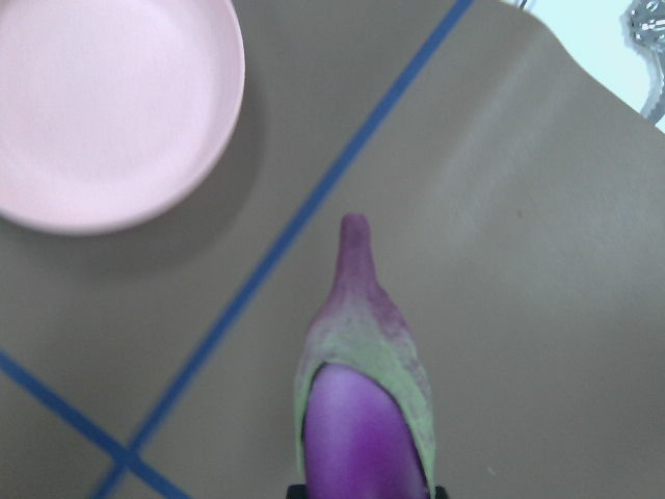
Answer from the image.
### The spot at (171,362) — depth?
319 millimeters

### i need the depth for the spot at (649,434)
333 millimeters

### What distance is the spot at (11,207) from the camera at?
297 millimeters

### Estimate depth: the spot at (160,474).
313 millimeters

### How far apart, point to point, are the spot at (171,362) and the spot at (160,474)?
72 millimeters

